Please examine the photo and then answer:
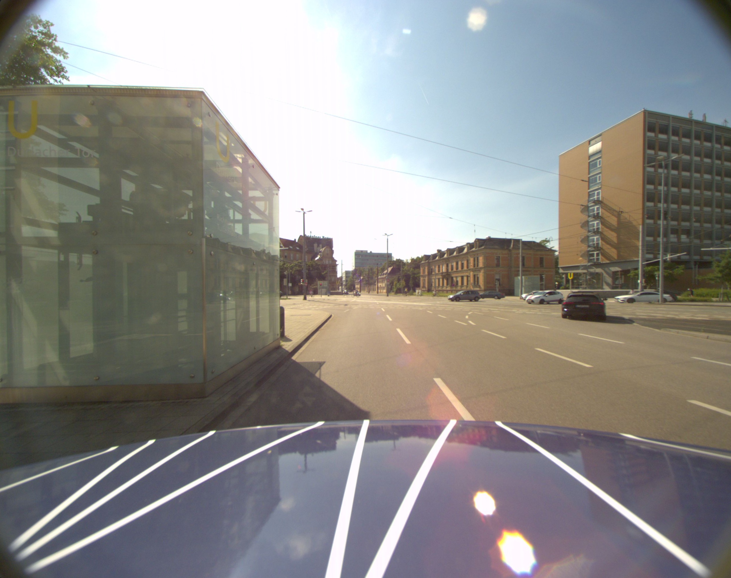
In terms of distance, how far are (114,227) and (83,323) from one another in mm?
1317

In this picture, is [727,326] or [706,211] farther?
[706,211]

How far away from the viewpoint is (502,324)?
1210cm

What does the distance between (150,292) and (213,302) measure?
2.40 ft

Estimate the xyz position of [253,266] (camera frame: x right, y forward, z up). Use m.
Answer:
(-2.27, 5.12, 0.50)

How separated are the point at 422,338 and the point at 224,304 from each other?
6365 millimetres

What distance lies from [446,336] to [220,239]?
7.37 m

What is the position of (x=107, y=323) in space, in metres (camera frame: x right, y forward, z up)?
(-3.38, 3.34, -0.41)

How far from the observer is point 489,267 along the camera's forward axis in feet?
194

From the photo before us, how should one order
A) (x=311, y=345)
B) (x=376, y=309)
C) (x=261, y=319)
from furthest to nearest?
(x=376, y=309) → (x=311, y=345) → (x=261, y=319)

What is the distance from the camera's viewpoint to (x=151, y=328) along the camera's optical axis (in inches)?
133

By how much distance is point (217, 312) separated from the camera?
3822mm

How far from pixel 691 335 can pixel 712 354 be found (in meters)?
3.22

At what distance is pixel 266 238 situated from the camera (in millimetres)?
5933

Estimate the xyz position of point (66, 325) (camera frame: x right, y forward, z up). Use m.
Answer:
(-3.89, 3.33, -0.43)

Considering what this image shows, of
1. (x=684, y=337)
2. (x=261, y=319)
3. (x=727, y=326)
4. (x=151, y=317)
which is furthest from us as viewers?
(x=727, y=326)

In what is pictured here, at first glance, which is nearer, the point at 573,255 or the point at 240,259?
the point at 240,259

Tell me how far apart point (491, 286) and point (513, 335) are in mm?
55925

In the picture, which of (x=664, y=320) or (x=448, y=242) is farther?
(x=448, y=242)

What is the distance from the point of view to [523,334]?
30.5 ft

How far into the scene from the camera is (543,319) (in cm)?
1449

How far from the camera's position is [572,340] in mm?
8279

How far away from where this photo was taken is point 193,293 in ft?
11.1
